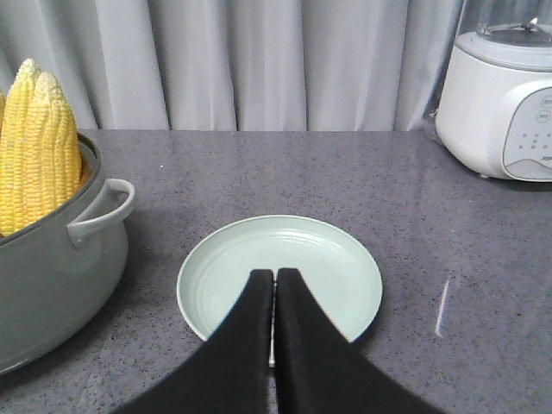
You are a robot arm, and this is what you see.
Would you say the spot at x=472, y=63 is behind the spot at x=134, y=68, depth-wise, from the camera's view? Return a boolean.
false

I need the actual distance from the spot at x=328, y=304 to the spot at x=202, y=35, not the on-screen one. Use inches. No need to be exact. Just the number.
19

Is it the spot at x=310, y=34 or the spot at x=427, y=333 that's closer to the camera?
spot at x=427, y=333

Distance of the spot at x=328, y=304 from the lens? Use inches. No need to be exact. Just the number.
16

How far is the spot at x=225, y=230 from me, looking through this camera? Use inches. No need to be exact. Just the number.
19

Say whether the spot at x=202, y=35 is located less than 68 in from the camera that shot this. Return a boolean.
true

